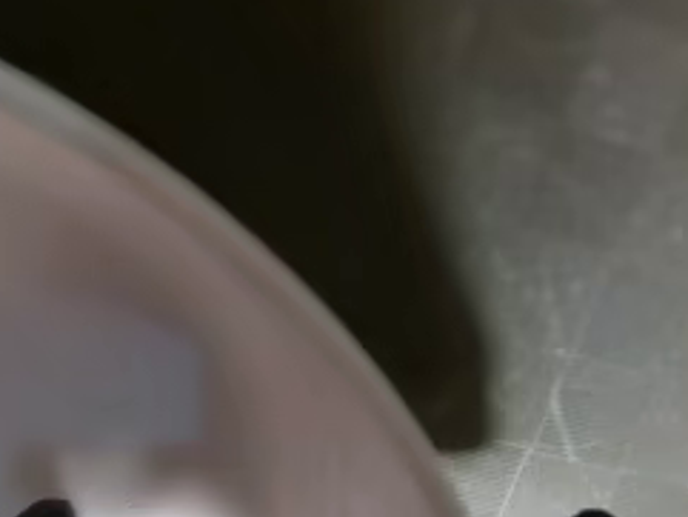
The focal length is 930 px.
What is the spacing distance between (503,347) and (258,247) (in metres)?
0.031

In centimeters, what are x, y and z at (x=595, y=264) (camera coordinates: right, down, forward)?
(2.9, 0.1, 10.7)

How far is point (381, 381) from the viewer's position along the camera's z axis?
10.6cm

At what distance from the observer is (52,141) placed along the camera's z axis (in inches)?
3.46

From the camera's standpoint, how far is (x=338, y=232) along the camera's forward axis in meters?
0.100

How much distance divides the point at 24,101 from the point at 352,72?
3.3 centimetres

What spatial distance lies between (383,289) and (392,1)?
0.031 m

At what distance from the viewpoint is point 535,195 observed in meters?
0.103

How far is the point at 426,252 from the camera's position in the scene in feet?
0.338

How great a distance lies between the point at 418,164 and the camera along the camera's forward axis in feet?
0.326

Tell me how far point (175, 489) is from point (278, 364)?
1.8 cm

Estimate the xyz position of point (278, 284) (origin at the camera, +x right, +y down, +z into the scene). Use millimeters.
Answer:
(-7, 3, 99)

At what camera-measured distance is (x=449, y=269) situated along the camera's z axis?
0.341 feet

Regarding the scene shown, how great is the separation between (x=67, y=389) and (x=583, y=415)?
60mm

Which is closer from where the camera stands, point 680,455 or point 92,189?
point 92,189

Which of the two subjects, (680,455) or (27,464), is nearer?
(27,464)

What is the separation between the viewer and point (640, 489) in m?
0.118

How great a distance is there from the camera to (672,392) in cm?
11.4

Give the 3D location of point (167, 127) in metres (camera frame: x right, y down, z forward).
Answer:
(-0.018, -0.013, 0.093)

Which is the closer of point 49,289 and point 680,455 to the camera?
point 49,289
